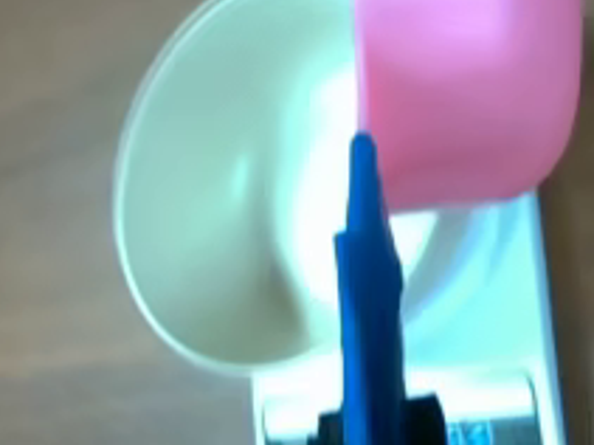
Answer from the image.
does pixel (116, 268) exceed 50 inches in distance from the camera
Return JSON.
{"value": false}

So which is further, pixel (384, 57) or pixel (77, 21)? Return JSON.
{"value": "pixel (77, 21)"}

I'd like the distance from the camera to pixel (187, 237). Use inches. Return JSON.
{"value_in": 16.8}

